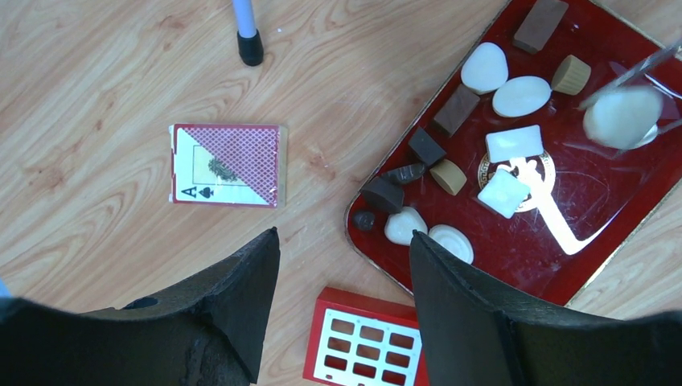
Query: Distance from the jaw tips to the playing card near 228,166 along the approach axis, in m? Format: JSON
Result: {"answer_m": 0.111}
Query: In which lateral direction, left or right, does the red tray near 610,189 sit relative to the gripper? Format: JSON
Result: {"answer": "right"}
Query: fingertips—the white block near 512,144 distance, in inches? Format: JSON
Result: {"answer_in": 6.4}
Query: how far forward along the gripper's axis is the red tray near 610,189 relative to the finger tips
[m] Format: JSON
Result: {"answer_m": 0.083}
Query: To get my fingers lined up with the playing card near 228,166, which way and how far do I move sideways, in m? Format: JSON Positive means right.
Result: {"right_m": -0.093}
